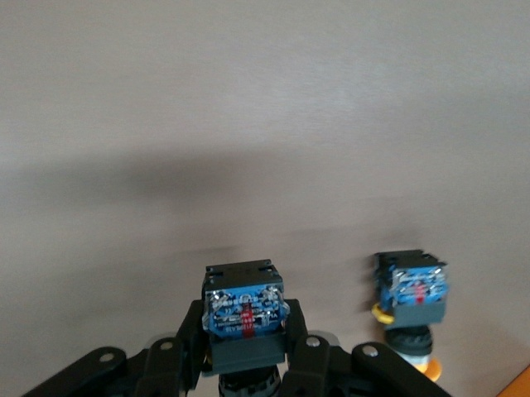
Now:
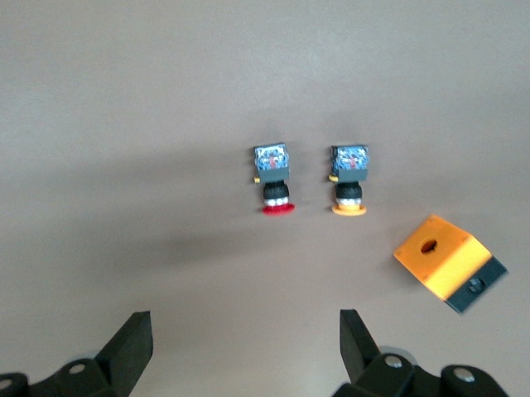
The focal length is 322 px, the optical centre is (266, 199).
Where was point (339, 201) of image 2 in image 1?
hidden
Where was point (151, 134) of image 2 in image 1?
[50, 238]
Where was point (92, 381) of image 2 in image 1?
on the gripper
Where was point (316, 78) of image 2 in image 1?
[352, 140]
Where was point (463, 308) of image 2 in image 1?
out of view
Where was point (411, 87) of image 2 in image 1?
[517, 154]
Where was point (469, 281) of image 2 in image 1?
out of view
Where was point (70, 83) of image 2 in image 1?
out of view
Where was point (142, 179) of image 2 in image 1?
[38, 315]
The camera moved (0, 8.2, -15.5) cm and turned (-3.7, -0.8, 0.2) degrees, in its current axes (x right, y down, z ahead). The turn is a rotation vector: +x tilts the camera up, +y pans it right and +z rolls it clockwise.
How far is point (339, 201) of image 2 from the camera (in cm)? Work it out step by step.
In image 1: hidden, so can't triangulate
Depth by eye ≈ 35.5 cm
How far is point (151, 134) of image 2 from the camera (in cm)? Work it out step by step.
In image 1: (50, 238)
Lens distortion: small
Corrected for the turn = (50, 238) rotated by (3.7, 0.8, -0.2) degrees = (58, 218)
Disparity in x = 58 − 151 = -93 px
Pixels from centre = 58 − 266 = -208 px
Depth = (focal length × move right − pixels from centre × move ahead) / disparity = (322 × 0 − (-208) × (-15.5)) / (-93) = (0 − 3224) / (-93) = -3224 / (-93) = 34.7 cm
